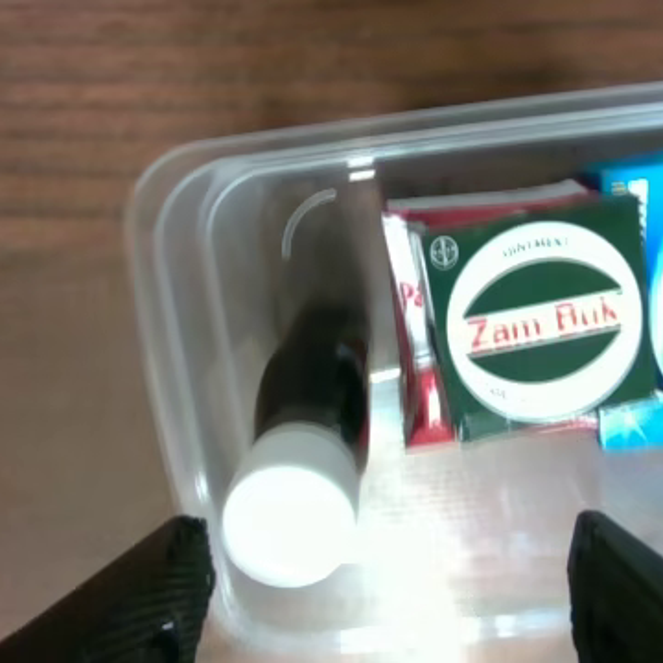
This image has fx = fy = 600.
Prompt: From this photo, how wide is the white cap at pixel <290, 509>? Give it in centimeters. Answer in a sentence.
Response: I'd say 2.8 centimetres.

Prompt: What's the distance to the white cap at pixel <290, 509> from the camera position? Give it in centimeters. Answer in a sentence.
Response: I'd say 13.0 centimetres.

